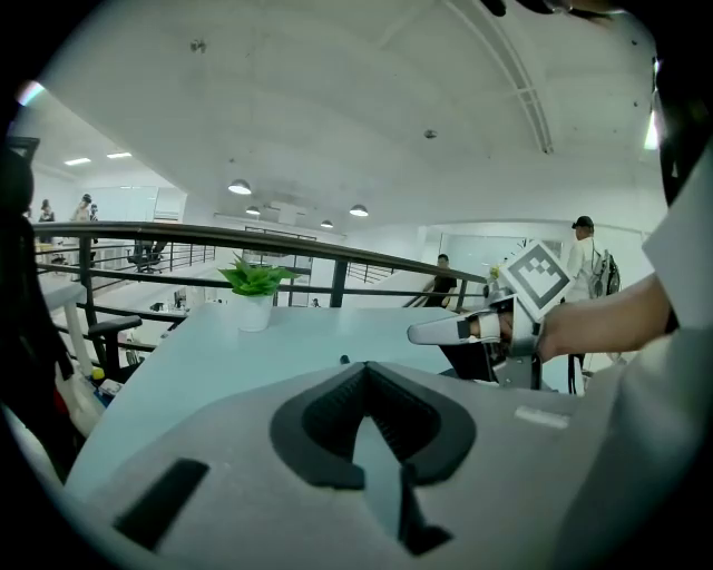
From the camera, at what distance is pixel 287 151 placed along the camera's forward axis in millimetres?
3265

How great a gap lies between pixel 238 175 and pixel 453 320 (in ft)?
19.039

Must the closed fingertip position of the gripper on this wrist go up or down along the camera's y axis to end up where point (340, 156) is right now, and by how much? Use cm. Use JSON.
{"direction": "up", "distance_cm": 316.2}

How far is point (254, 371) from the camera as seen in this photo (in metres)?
0.247

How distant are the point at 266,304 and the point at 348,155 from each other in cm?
443.8

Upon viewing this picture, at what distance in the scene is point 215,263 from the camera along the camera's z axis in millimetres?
4731

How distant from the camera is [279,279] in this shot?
1.385 feet

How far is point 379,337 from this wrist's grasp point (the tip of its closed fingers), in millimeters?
397

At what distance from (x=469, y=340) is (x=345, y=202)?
6098mm

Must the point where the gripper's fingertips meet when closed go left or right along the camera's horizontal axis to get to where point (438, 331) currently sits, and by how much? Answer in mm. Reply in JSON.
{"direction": "right", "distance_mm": 76}

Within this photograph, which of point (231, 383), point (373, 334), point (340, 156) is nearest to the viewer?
point (231, 383)

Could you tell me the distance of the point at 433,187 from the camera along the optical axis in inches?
143.43

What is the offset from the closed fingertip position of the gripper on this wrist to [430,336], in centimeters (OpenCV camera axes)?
(6.8, 0.8, 6.8)

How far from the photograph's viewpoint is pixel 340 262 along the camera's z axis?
88.5 centimetres

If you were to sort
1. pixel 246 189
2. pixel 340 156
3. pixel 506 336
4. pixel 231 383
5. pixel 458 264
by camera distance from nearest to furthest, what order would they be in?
pixel 506 336 → pixel 231 383 → pixel 246 189 → pixel 340 156 → pixel 458 264

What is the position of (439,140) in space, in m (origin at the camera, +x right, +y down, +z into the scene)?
(1.564, -2.905, 2.662)

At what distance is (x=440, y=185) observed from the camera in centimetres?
349.5

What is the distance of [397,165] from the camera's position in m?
3.737

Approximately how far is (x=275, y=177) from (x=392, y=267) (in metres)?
5.042

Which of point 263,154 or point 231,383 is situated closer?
point 231,383

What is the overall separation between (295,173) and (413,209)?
11.294 ft

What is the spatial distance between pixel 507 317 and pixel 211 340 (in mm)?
508

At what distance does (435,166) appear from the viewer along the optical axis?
353.7cm

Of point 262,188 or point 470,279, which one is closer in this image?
point 470,279

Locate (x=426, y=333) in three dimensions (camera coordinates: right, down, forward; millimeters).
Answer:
(72, 58, 182)

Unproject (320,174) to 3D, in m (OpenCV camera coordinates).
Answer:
(-1.202, -3.074, 4.214)

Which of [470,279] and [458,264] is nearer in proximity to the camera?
[470,279]
